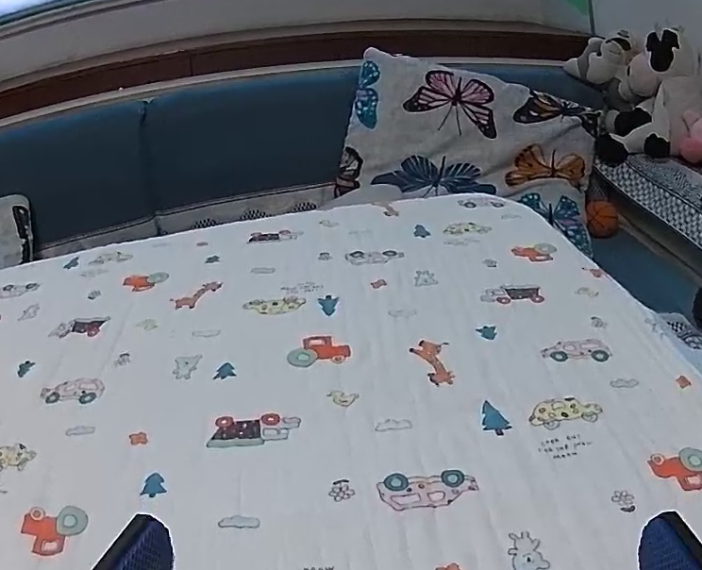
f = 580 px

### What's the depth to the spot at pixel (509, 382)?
Close to 0.38 m.

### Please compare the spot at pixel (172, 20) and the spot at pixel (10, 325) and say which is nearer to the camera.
I'd say the spot at pixel (10, 325).

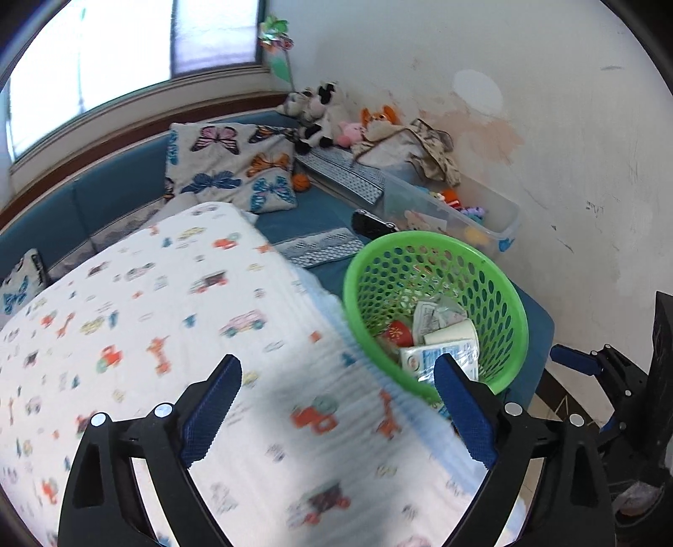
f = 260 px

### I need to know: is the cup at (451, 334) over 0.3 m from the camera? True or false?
true

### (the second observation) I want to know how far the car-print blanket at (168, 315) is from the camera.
0.27 m, roughly.

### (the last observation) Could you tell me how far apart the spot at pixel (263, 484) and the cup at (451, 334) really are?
Approximately 0.33 m.

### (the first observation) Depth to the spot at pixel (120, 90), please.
Estimated at 1.43 m.

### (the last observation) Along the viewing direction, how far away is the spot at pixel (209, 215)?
0.42 m.

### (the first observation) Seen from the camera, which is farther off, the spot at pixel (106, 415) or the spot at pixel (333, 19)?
I'd go with the spot at pixel (333, 19).

